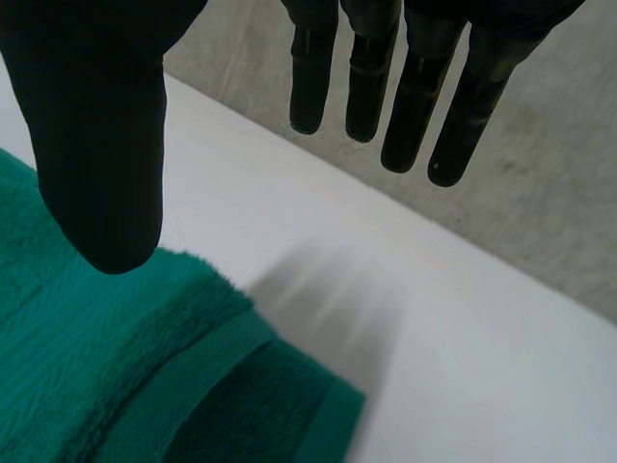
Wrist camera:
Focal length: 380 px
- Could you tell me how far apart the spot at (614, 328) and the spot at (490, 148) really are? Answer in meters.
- Approximately 0.263 m.
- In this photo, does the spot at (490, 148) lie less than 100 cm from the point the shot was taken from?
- Yes.
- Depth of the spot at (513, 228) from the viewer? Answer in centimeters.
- Approximately 48.2 cm.
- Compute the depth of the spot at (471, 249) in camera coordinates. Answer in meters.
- Approximately 0.491 m.
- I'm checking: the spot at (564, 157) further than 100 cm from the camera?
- No.
